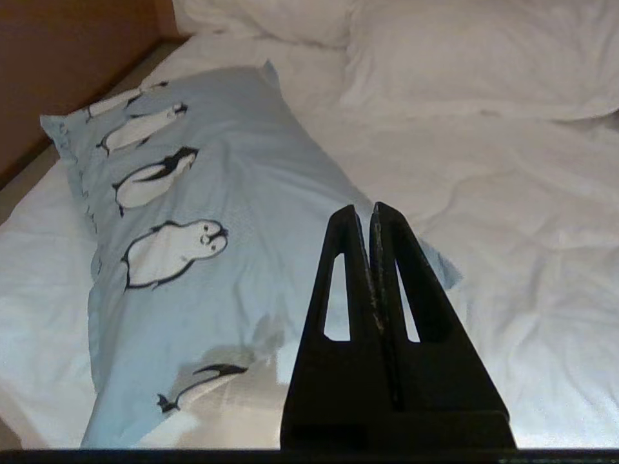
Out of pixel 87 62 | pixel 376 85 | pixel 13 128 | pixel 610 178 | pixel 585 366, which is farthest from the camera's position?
pixel 87 62

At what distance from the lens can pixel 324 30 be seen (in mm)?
1061

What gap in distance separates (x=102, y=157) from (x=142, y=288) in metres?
0.237

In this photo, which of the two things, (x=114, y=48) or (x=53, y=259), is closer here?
(x=53, y=259)

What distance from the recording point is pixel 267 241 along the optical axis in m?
0.407

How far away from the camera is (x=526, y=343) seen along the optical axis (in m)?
0.480

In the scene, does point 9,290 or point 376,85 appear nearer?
point 9,290

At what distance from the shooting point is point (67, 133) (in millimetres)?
660

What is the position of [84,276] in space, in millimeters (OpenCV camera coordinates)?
(-281, 56, 546)

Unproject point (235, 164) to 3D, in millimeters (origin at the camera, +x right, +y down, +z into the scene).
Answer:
(-79, -72, 458)

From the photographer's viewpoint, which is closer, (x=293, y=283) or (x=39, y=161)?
(x=293, y=283)

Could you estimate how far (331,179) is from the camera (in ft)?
1.531

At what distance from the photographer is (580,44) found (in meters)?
0.835

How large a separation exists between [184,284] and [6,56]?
1536 mm

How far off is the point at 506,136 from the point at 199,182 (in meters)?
0.657

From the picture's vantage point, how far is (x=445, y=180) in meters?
0.715

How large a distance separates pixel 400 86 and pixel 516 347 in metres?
0.588

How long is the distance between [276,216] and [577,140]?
72.4 centimetres

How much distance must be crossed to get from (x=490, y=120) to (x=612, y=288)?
17.69 inches

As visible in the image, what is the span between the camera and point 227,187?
0.438m

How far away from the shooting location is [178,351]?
1.181 ft

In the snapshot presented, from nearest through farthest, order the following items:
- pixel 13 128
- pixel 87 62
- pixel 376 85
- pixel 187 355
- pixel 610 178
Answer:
pixel 187 355, pixel 610 178, pixel 376 85, pixel 13 128, pixel 87 62

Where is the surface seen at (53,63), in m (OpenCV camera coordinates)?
(-0.974, -0.643, 1.666)
